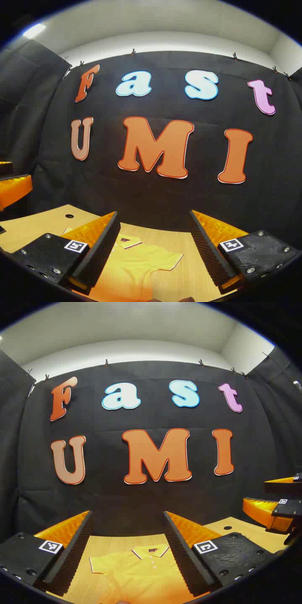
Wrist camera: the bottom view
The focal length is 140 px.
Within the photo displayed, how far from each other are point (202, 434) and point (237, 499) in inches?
23.68

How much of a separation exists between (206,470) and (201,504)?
0.757ft

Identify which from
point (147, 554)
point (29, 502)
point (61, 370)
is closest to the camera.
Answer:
point (147, 554)

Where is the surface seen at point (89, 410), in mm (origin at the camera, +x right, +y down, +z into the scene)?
(-386, -317, 756)

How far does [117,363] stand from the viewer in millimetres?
836

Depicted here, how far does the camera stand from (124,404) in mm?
795

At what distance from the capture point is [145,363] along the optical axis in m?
0.868

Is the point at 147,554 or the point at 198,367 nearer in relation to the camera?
the point at 147,554

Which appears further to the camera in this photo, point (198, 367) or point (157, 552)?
point (198, 367)

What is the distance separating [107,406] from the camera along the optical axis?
2.545ft

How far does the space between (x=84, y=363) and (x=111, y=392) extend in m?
0.561

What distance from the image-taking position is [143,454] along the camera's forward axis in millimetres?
744

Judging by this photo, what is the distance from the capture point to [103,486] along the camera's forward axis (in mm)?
707

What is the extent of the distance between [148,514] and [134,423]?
63.3 cm

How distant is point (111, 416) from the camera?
77.2 cm

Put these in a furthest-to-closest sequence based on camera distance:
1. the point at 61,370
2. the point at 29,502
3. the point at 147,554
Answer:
the point at 61,370
the point at 29,502
the point at 147,554

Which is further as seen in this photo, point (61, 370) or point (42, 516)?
point (61, 370)

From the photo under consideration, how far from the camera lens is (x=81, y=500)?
68.0cm

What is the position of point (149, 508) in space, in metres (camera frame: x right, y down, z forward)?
(-0.001, 0.369, 0.736)

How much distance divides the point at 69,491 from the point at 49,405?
72.0 cm

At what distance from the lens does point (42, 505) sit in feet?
2.036

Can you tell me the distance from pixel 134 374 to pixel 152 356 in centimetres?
42.5

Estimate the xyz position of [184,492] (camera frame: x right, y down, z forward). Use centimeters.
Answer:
(20.9, 26.2, 75.9)
